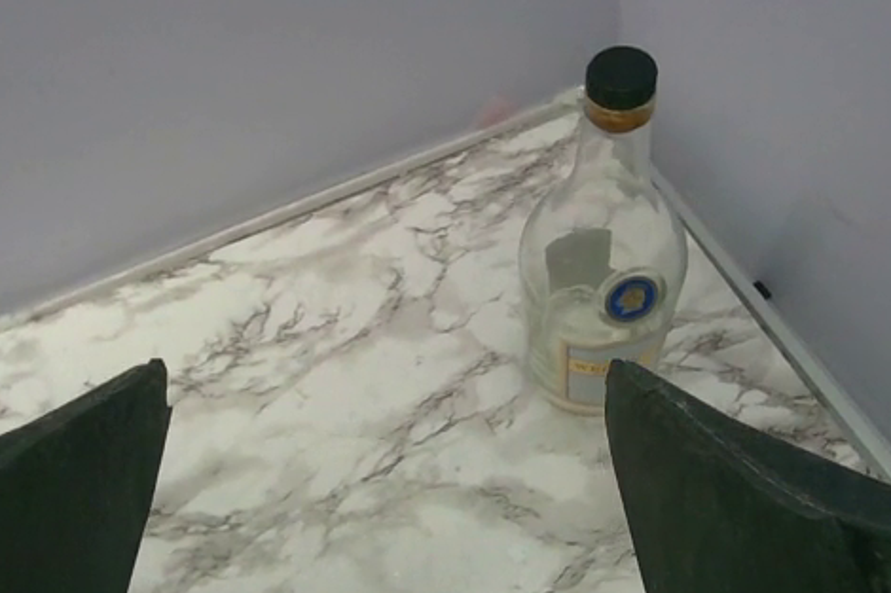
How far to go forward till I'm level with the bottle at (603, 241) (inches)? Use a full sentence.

The fingertips would come level with the bottle at (603, 241) after a forward move of 6.4 in.

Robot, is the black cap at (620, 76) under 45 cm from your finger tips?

yes

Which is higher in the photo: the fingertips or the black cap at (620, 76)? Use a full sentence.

The black cap at (620, 76) is higher in the photo.

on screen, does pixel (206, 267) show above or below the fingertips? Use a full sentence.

Pixel (206, 267) appears above the fingertips in the picture.

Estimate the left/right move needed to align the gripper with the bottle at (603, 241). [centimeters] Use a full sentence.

To line the gripper up with the bottle at (603, 241), it needs to move 9.8 cm right.

